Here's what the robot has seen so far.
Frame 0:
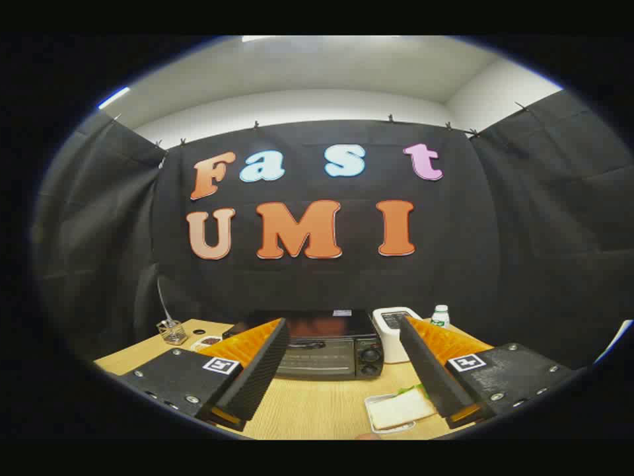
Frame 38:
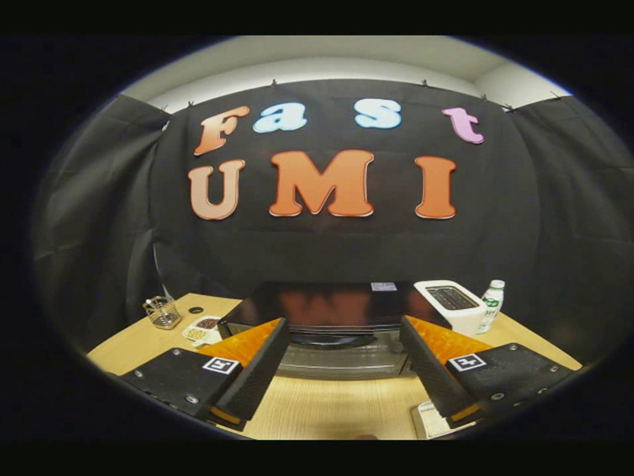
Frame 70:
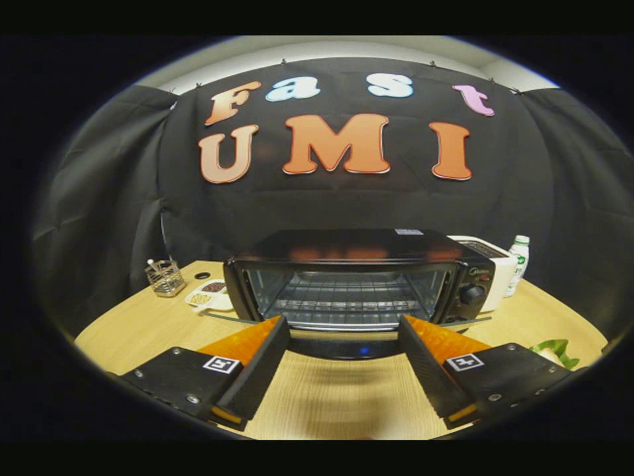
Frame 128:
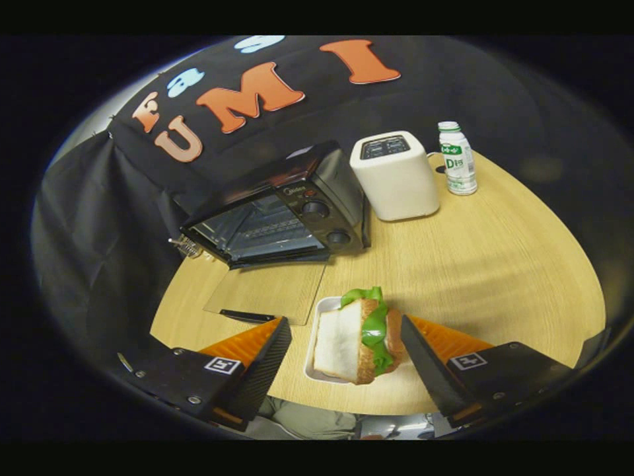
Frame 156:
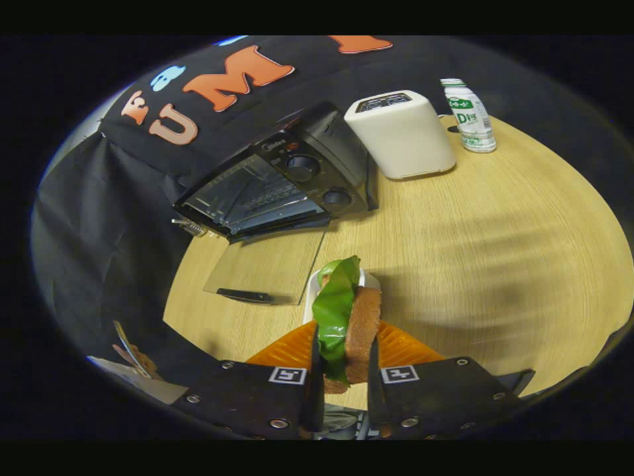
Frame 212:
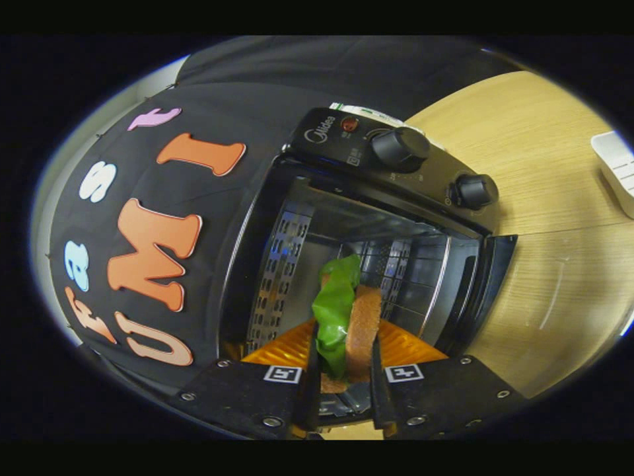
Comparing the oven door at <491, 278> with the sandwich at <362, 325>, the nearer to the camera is the sandwich.
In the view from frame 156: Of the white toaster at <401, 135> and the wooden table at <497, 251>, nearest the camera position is the wooden table.
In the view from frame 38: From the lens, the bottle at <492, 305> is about 390 millimetres away.
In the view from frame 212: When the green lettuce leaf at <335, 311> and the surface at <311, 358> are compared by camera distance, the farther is the green lettuce leaf at <335, 311>.
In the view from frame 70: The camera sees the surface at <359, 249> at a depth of 304 millimetres.
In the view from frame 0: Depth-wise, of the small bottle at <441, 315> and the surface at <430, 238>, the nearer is the small bottle at <441, 315>.
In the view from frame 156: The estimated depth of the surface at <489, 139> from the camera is 233 millimetres.
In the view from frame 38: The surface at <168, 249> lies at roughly 917 millimetres from the camera.
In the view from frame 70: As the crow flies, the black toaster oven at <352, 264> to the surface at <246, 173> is 671 millimetres.
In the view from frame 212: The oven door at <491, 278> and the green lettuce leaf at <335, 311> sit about 131 millimetres from each other.
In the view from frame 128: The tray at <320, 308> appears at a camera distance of 272 millimetres.
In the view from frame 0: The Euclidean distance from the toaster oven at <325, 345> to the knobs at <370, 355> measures 106 millimetres.
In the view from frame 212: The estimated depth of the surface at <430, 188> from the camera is 126 millimetres.
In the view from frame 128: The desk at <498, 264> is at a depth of 230 millimetres.
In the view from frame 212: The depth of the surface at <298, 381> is 61 millimetres.
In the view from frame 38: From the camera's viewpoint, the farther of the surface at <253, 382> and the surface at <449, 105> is the surface at <449, 105>.
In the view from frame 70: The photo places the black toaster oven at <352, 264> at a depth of 248 millimetres.
